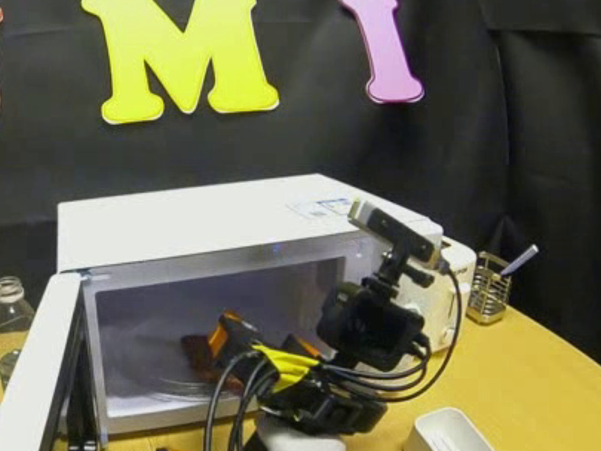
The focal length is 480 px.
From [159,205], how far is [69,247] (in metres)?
0.18

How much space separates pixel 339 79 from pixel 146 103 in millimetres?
429

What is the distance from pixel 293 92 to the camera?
3.192ft

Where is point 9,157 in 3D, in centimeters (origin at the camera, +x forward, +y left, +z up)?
(69.1, 48.4, 14.2)

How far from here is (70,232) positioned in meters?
0.48

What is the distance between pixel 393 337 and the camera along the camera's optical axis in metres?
0.41

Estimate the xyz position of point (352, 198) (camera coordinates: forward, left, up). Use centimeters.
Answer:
(64.9, -7.3, 4.1)

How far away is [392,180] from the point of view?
1125 millimetres

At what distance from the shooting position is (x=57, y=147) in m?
0.74

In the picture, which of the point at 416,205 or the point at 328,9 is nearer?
the point at 328,9

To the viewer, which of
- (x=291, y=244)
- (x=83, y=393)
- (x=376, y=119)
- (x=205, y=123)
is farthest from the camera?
(x=376, y=119)

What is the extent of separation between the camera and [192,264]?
427 millimetres

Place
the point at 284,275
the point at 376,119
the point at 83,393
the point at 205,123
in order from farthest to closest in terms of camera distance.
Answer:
the point at 376,119, the point at 205,123, the point at 284,275, the point at 83,393

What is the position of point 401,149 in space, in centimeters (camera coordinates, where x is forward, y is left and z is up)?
(112.1, -25.8, 19.7)

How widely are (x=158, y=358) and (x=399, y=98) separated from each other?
85.5 cm

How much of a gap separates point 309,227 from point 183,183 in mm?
444

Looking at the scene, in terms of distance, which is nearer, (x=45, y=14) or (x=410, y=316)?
(x=410, y=316)

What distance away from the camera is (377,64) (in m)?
1.05

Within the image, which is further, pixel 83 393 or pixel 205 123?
pixel 205 123

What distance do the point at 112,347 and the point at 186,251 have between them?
0.27 m

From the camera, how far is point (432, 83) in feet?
3.74

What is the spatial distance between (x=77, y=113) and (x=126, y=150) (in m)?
0.12

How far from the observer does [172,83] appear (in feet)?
2.79
